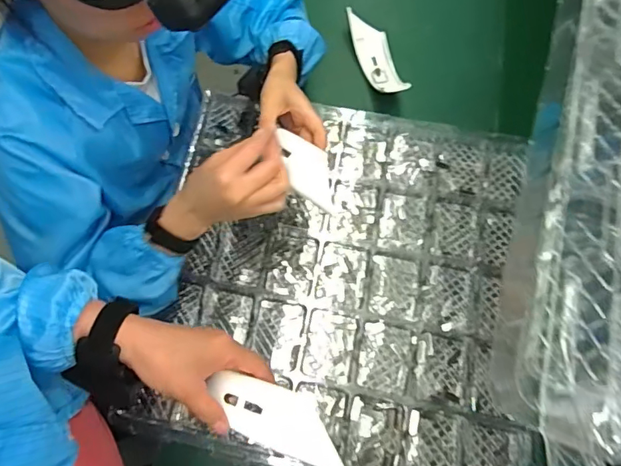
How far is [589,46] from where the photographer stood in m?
0.264

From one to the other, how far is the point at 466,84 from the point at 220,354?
28.67 inches

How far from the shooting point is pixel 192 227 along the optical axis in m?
0.525

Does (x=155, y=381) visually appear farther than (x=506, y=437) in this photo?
No

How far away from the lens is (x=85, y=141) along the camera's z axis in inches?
20.50

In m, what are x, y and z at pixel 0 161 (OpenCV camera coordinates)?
(-0.315, -0.073, 0.474)

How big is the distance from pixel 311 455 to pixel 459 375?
0.288 meters

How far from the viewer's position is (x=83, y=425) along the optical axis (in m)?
0.457

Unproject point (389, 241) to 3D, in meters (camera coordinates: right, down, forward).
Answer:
(0.109, 0.012, 0.710)

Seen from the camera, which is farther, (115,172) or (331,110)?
(331,110)

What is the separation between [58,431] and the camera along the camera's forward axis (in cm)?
30.9

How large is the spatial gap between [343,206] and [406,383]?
251mm

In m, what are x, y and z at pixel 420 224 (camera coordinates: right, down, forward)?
(0.154, -0.013, 0.716)

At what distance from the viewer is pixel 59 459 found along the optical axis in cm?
30.5

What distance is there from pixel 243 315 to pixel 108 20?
0.405 m

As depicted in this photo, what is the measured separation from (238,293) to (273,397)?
248mm

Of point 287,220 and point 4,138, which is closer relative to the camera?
point 4,138

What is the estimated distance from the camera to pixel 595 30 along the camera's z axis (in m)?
0.266

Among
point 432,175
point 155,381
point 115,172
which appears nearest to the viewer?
point 155,381

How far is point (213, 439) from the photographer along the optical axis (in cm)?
60.6

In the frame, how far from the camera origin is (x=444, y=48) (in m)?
0.918

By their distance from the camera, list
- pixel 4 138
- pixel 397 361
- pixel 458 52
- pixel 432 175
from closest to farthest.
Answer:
1. pixel 4 138
2. pixel 397 361
3. pixel 432 175
4. pixel 458 52

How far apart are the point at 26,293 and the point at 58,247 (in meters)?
0.192
